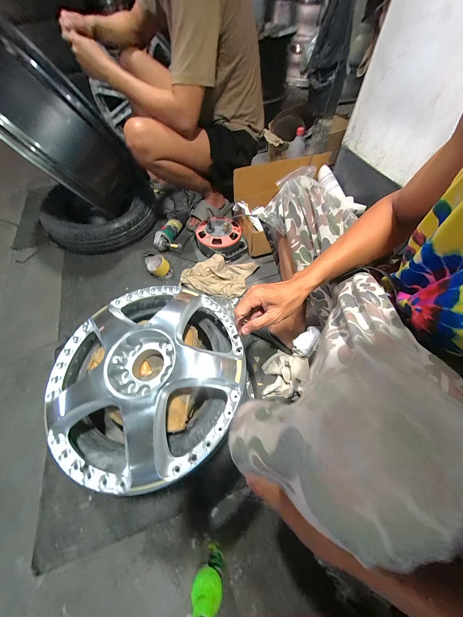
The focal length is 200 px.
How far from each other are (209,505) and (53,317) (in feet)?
2.81

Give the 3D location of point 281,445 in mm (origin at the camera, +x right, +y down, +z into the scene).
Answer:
(39, 106, 156)

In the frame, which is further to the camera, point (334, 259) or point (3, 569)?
point (3, 569)

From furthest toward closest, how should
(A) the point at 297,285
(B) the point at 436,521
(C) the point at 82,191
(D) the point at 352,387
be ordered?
(C) the point at 82,191 > (A) the point at 297,285 > (D) the point at 352,387 > (B) the point at 436,521

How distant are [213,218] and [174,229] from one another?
0.662 feet

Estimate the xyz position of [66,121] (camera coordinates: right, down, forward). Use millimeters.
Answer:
(-544, -616, 661)

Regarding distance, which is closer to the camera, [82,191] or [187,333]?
[187,333]

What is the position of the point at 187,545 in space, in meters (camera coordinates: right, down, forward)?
(-0.104, 0.564, 0.476)

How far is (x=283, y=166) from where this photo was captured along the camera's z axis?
0.87 m

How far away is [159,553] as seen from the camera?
47.2 cm

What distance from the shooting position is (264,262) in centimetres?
93.6

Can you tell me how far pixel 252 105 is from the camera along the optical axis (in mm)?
744

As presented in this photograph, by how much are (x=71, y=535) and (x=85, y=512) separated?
1.63 inches

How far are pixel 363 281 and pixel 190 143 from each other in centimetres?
77.3

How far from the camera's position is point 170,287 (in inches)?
22.35

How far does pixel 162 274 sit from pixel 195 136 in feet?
1.78

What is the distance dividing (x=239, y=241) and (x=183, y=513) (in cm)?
91.6

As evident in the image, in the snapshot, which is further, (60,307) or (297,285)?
(60,307)

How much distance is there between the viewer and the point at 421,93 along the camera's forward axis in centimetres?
52.5

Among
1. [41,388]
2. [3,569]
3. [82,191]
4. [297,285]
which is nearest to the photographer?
[297,285]

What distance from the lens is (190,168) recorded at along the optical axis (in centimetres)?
80.5

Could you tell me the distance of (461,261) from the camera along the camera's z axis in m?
0.23

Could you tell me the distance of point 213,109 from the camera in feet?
2.32
